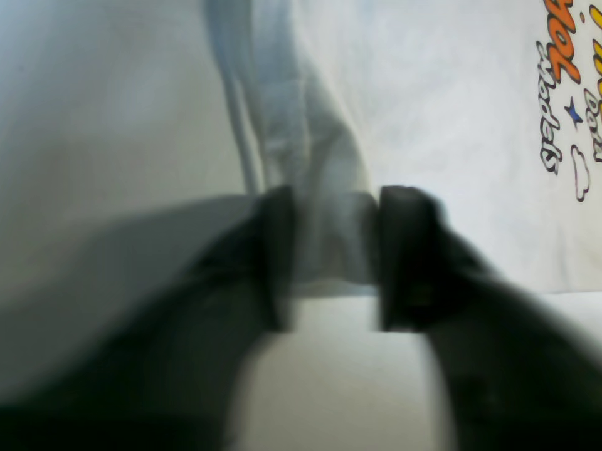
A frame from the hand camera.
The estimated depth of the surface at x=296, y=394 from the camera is 10.9 centimetres.
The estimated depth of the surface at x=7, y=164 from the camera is 9.5 centimetres.
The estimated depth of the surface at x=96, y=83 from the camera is 10.5 centimetres.
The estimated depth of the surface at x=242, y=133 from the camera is 11.0 centimetres.
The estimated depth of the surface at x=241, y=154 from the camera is 10.9 centimetres.
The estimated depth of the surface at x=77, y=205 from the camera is 10.0 centimetres.
